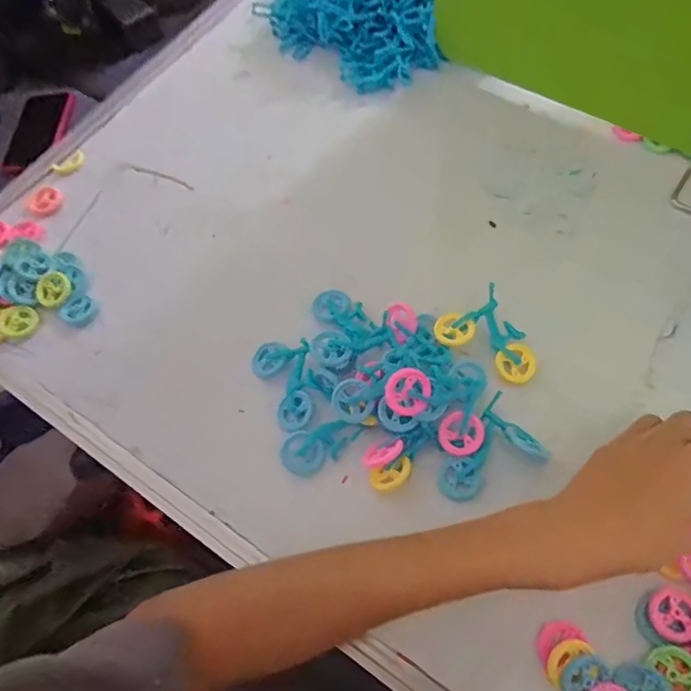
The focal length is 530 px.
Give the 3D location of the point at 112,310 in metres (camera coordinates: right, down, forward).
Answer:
(-0.188, -0.025, 0.473)

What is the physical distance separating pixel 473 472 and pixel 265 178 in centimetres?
32.6

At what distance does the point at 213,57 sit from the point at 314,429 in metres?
0.462

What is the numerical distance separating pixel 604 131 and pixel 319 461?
0.383 metres

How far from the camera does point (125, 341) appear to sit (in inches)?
18.54

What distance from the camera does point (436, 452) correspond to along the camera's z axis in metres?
0.351

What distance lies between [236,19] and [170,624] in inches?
24.54

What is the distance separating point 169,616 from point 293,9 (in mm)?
572

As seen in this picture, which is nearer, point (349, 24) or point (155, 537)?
point (349, 24)

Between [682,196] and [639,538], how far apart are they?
1.008ft

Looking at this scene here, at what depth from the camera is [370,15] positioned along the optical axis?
542 millimetres

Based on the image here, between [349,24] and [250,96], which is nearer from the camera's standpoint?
[349,24]

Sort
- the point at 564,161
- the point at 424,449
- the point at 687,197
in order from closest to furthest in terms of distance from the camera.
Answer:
the point at 424,449 → the point at 687,197 → the point at 564,161

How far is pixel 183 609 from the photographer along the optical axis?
278 mm

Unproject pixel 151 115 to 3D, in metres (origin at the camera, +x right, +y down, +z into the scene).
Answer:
(-0.185, -0.222, 0.578)

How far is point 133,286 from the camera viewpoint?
484 mm

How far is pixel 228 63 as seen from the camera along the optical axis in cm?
63.1

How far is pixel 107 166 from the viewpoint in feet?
1.820

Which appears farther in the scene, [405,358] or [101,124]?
[101,124]

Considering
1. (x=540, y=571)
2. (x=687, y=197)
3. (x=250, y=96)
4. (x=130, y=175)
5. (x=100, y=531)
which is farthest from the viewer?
(x=100, y=531)

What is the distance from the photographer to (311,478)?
370mm

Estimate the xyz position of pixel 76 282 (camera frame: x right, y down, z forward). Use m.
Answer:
(-0.221, -0.049, 0.486)

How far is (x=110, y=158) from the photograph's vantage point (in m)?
0.557
